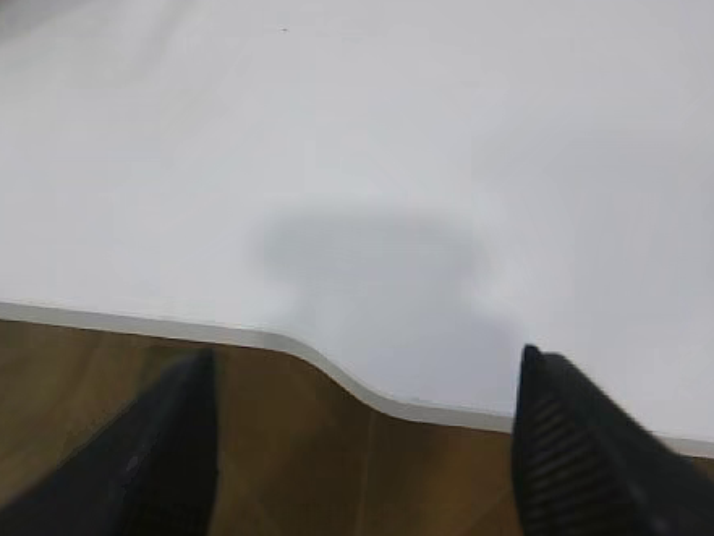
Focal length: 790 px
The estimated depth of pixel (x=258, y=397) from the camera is 116 centimetres.
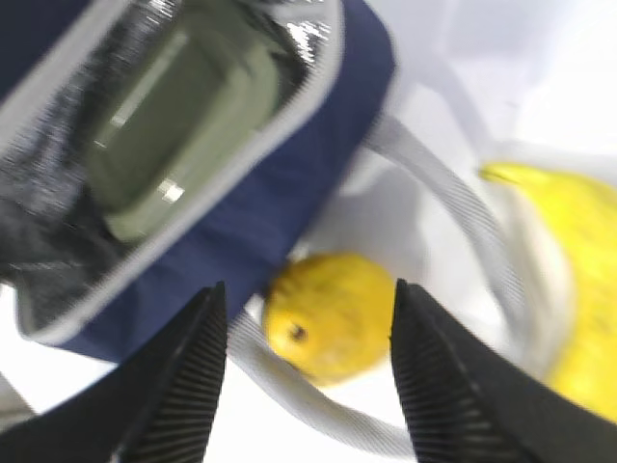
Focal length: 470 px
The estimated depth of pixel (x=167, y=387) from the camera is 8 centimetres.
